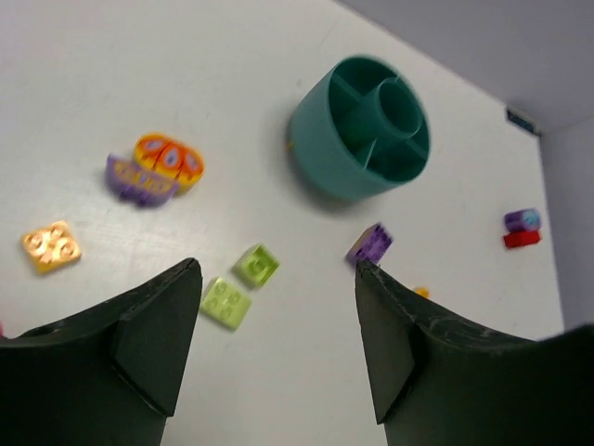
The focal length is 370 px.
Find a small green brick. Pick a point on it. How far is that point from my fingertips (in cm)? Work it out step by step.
Where the fingertips would meet: at (276, 267), depth ≈ 14.9 cm
Small green brick: at (225, 304), depth ≈ 34.0 cm
Ahead = object depth - fingertip depth = 34.0 - 14.9 = 19.1 cm
Right of the fingertips ≈ -5.4 cm
Down from the fingertips ≈ 5.6 cm
Straight-line distance = √(ahead² + right² + down²) = √(19.1² + (-5.4)² + 5.6²) = 20.6 cm
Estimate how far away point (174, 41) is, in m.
0.392
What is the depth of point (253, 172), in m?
0.407
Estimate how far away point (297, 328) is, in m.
0.392
